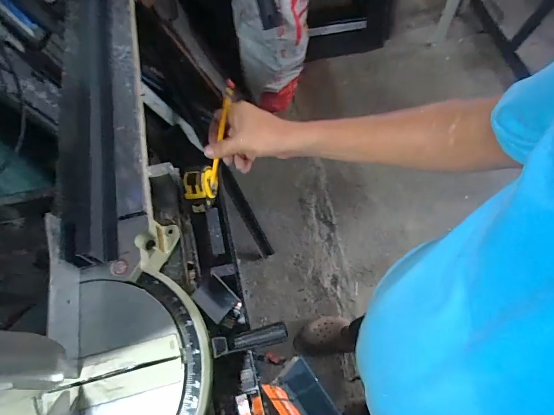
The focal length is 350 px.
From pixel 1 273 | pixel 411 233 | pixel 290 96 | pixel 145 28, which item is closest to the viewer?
pixel 1 273

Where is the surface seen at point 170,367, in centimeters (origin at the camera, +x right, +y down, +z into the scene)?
(-14.5, 21.9, 48.5)

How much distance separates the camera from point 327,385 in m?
1.232

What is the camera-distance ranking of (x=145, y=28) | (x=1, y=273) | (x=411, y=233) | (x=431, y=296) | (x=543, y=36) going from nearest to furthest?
(x=431, y=296) < (x=1, y=273) < (x=145, y=28) < (x=411, y=233) < (x=543, y=36)

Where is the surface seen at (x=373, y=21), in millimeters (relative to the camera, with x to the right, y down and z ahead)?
(561, -1079, 1993)

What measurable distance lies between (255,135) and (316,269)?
1.056 m

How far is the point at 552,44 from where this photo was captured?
6.175 feet

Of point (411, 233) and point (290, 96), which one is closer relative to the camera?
point (411, 233)

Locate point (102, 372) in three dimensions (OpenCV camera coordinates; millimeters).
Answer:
(-234, 222, 482)

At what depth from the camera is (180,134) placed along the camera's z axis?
137.8 centimetres

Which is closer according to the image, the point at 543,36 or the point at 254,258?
the point at 254,258

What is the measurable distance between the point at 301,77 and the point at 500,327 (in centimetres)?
171.5

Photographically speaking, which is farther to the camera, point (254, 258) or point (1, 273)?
point (254, 258)

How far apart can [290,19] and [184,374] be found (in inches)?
50.78

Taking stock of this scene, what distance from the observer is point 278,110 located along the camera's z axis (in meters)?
1.708

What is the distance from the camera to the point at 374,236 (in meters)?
1.467

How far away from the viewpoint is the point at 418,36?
1.959m

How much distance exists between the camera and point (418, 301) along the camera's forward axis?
0.326 meters

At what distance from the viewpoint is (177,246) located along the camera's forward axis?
628 mm

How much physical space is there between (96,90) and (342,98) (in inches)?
55.53

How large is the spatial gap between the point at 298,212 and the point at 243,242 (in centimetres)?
28.6

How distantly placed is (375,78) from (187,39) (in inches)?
40.80

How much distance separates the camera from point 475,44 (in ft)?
6.319
